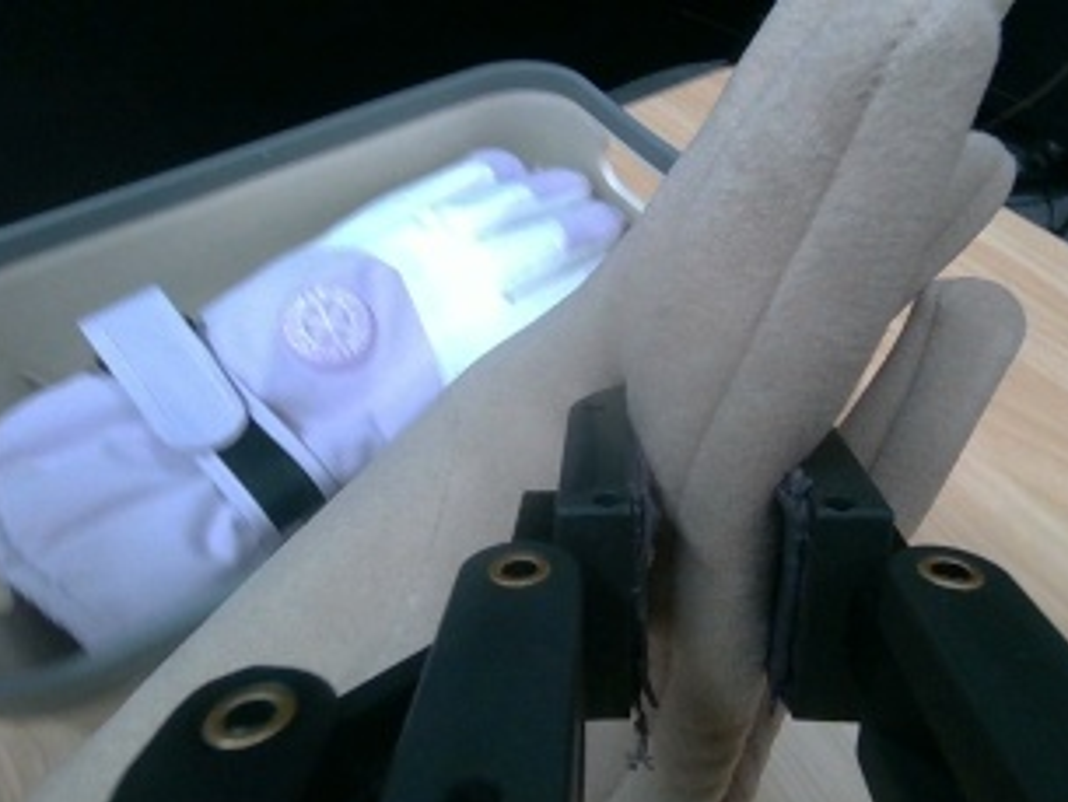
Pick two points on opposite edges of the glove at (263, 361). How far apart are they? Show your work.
Actual size ~ 23.2 cm
Endpoints: (12, 583), (503, 151)
Size in the image = sqrt((503 - 12)**2 + (583 - 151)**2) = 654 px
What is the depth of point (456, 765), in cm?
4.8
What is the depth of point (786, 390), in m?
0.078
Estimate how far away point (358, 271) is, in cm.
26.3
